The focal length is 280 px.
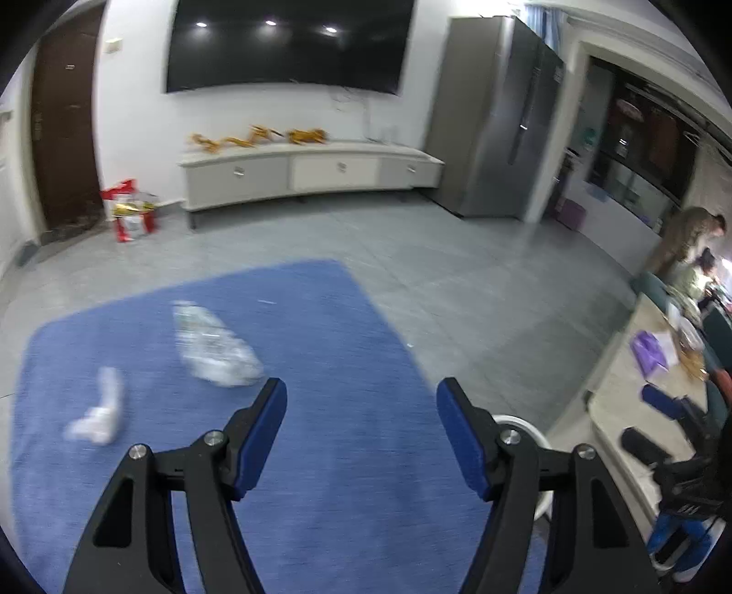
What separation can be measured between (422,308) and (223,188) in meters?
1.23

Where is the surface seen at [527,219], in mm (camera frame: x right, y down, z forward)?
(1685, -913, 2399)

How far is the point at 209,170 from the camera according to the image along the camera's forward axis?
1.20m

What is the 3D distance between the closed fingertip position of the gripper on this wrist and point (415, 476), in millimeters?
166

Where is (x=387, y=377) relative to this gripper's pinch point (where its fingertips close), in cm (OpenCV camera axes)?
(2.8, 4.3, 17.8)

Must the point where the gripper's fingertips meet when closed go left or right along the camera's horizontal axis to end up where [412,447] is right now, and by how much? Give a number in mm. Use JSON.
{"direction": "right", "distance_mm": 50}

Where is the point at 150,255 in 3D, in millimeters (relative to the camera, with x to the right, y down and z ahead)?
(-1106, -278, 1146)

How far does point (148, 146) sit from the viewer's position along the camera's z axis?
3.530 feet

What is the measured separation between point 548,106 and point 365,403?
2.74 m

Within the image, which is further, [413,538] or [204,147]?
[204,147]

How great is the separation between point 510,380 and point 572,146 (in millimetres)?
3413

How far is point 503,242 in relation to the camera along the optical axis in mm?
1863

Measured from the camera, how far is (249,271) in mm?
406

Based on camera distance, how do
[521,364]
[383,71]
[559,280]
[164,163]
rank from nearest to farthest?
[521,364]
[164,163]
[383,71]
[559,280]

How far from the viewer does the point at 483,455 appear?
0.07 m

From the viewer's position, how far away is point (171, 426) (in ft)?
0.72

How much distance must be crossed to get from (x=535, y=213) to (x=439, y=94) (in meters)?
1.55

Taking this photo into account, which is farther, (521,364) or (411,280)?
(411,280)

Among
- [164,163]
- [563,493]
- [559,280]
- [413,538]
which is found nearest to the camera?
[563,493]

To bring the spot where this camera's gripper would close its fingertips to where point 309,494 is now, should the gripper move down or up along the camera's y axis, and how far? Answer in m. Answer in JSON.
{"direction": "down", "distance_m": 0.128}

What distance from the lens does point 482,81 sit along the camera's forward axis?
1.34 metres

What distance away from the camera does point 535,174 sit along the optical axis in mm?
2056

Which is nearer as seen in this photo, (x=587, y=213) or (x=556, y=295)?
(x=556, y=295)

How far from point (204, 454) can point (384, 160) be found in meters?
1.96

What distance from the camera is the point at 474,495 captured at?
214 millimetres

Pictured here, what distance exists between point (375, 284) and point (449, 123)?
1.55m

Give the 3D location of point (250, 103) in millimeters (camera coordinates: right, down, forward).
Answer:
(-670, -1228, 1247)
